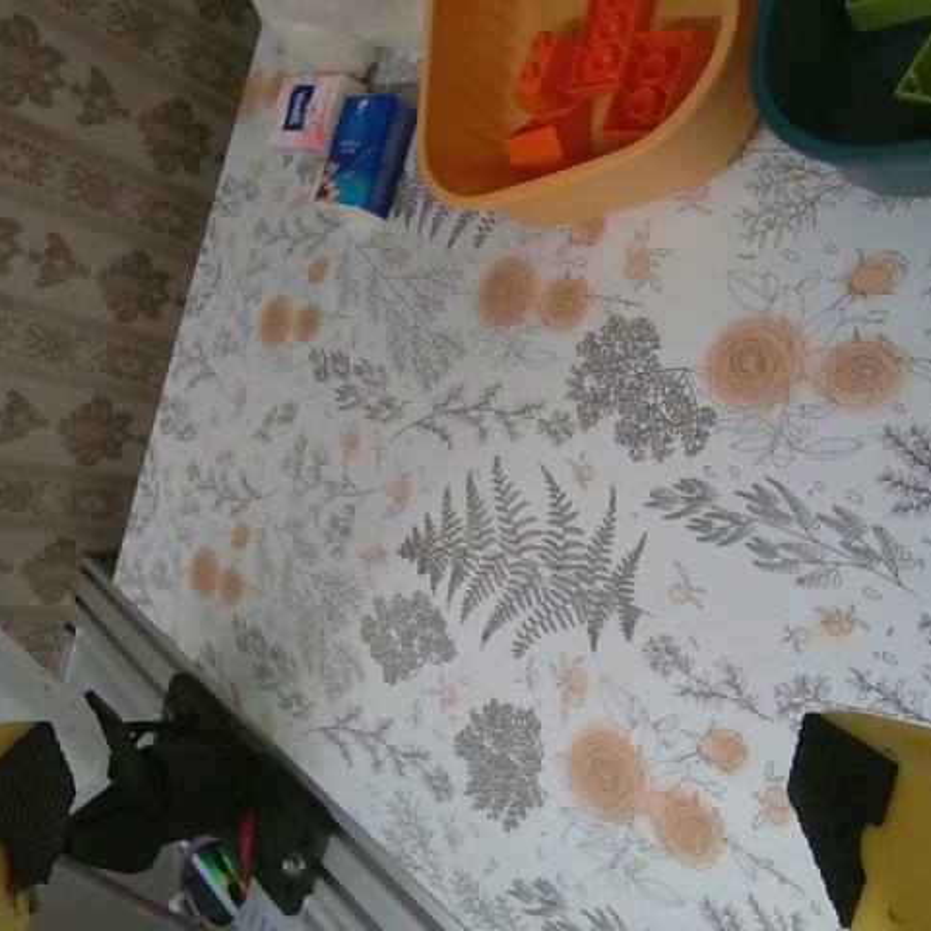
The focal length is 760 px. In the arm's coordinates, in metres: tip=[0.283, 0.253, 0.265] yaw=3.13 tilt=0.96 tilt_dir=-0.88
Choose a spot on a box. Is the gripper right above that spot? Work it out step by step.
Box: pixel (373, 154)
Spot straight below the gripper: (899, 676)
Offset right in the picture ~ -0.236 m
Offset up in the picture ~ 0.317 m
Picture right, in the arm's axes = (cos(yaw), sin(yaw)) = (cos(3.13), sin(3.13)) = (-1.000, 0.012)
Picture up, in the arm's axes = (-sin(yaw), cos(yaw)) = (-0.012, -1.000)
Move = offset right * picture right + offset up * picture up = -0.236 * (-1.000, 0.012) + 0.317 * (-0.012, -1.000) = (0.232, -0.320) m
Goal = tip + move = (0.283, 0.253) + (0.232, -0.320) = (0.515, -0.067) m
Length of the move = sqrt(0.232**2 + (-0.320)**2) = 0.395 m
Lined up (within 0.02 m)? 0.395 >= 0.02, so no
